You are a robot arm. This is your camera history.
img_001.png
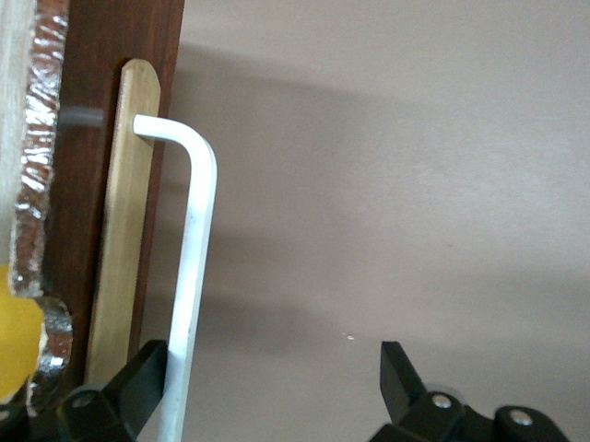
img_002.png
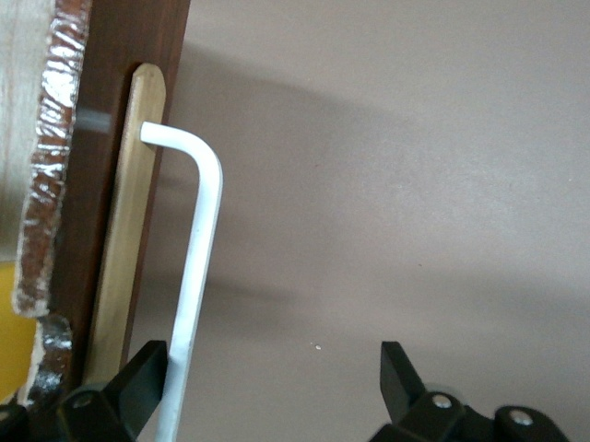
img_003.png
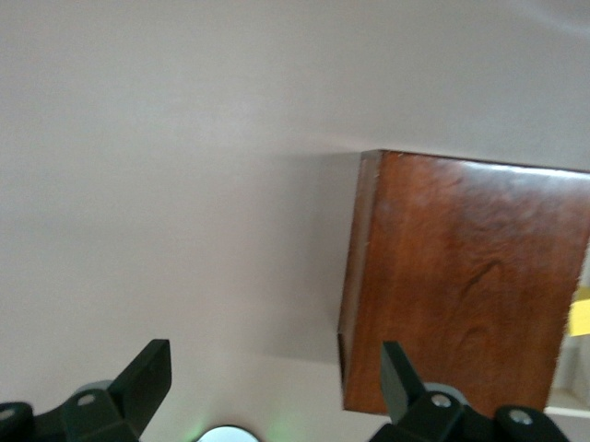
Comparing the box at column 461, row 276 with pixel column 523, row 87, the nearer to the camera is the box at column 461, row 276.
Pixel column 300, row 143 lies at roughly 622 mm from the camera.
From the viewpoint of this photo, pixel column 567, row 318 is 431 mm away.
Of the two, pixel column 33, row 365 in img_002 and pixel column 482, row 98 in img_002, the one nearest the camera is pixel column 33, row 365 in img_002.
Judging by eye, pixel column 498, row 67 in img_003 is 579 mm from the camera.
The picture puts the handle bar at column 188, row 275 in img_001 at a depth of 132 mm.
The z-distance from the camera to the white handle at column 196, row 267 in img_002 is 130 mm.
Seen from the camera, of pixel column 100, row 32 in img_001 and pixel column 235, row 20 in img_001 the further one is pixel column 235, row 20 in img_001.
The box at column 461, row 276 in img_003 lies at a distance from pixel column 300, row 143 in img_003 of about 341 mm.
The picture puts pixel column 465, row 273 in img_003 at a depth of 429 mm.
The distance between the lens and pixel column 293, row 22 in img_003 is 588 mm.
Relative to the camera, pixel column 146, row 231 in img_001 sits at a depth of 153 mm.
